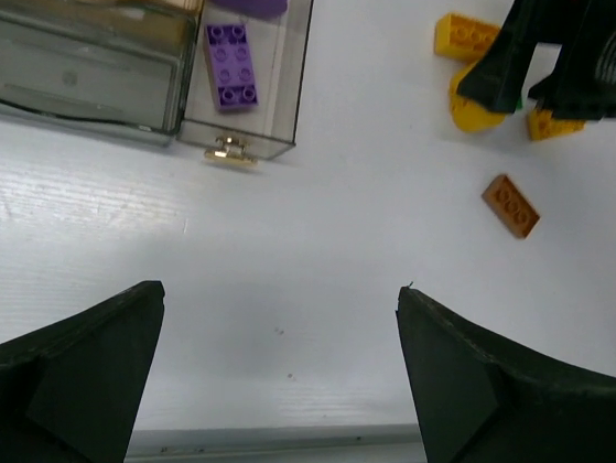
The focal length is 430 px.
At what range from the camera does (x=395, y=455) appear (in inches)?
16.22

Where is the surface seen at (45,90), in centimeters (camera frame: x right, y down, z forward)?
(-18.8, -10.1, 30.5)

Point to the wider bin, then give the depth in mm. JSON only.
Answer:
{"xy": [65, 76], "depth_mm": 309}

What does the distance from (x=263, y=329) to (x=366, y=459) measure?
167 millimetres

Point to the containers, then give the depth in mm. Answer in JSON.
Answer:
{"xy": [180, 99], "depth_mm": 280}

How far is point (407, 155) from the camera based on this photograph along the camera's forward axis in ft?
1.35

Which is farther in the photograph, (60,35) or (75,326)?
(60,35)

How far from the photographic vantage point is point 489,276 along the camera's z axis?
442 mm

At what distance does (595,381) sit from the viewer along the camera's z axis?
6.8cm

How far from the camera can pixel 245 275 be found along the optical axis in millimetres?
355

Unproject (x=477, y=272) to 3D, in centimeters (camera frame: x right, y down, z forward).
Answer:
(17.0, 4.2, 43.7)

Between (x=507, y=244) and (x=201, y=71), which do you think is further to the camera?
(x=507, y=244)

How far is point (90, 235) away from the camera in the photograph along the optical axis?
31.5 cm

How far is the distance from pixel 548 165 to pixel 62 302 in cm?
48.3

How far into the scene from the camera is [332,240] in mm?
382

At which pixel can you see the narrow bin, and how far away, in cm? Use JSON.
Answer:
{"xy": [273, 87], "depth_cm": 36.5}

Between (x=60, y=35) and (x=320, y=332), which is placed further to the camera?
(x=320, y=332)

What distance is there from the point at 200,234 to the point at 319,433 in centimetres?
20.5

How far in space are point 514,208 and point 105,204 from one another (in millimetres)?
382

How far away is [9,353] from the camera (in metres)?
0.08
